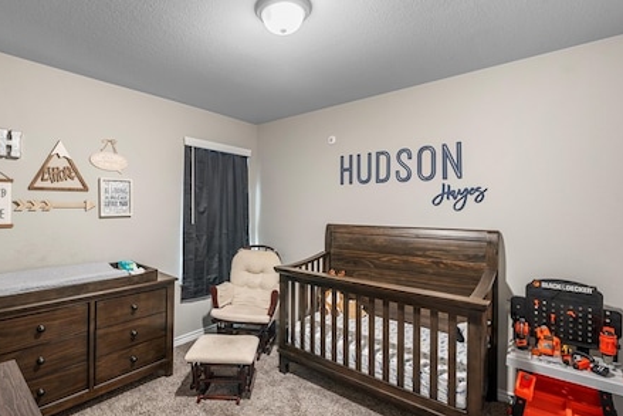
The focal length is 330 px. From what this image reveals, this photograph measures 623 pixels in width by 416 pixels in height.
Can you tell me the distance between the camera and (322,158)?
345 centimetres

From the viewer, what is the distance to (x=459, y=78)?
105 inches

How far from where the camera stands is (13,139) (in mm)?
2038

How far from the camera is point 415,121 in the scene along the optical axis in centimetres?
290

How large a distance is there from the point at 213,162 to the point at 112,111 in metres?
1.10

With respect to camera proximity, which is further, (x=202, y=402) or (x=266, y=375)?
(x=266, y=375)

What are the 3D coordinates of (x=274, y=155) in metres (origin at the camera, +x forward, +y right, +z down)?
(3.85, -0.47, -0.63)

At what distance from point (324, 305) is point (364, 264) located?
0.76 m

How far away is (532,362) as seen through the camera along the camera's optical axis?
201 cm

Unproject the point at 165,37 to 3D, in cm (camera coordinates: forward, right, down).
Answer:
(190, -90, -104)

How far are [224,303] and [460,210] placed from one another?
7.25 feet

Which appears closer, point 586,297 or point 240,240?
point 586,297

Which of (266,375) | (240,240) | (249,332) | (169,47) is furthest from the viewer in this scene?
(240,240)

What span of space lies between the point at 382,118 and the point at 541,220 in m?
1.44

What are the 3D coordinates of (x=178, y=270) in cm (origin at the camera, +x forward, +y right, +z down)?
(323, -138, 63)

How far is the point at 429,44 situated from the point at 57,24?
7.26 feet

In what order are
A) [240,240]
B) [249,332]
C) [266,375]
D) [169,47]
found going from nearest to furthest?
[169,47]
[266,375]
[249,332]
[240,240]

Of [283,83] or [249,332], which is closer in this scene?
[283,83]

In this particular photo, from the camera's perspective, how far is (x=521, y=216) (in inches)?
97.4

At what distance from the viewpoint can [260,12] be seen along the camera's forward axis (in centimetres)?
163

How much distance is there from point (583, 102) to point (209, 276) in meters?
3.36

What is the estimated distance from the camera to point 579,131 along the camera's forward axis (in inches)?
89.3

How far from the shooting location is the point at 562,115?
232cm
